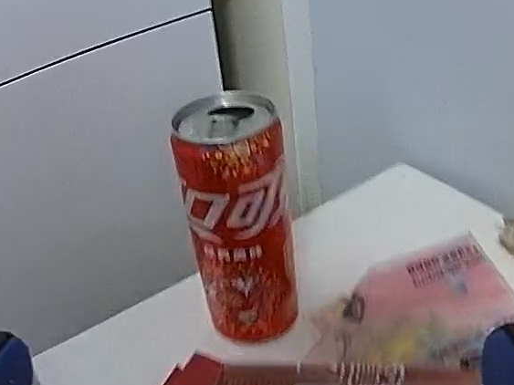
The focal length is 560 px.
Tell me how wide the red aluminium drink can at (x=225, y=139) is. Answer in millimeters. Reply in plain English. For the red aluminium drink can at (x=225, y=139), the width is 54 mm.
